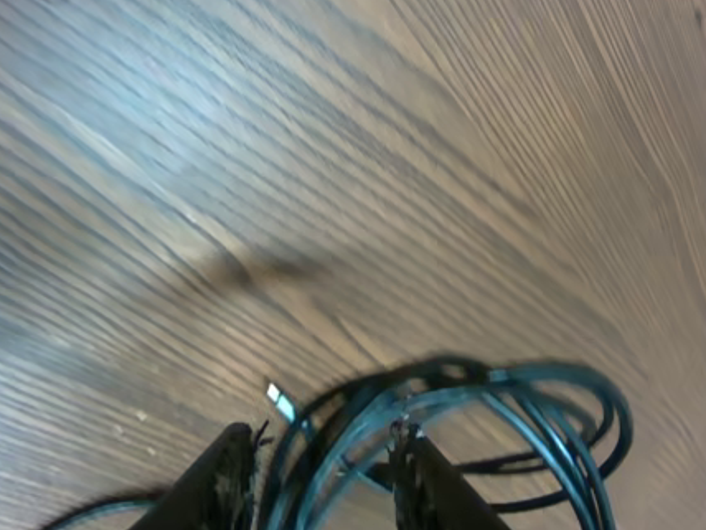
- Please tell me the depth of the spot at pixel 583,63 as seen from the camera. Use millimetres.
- Around 312 millimetres.
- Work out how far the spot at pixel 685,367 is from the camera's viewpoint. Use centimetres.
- Around 52.3 centimetres.
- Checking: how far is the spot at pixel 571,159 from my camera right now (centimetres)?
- Around 33.2 centimetres.
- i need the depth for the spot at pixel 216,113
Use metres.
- Around 0.205 metres.
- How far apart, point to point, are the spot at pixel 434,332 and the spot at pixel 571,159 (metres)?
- Around 0.137 metres.
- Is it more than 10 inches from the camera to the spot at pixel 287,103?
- Nope.
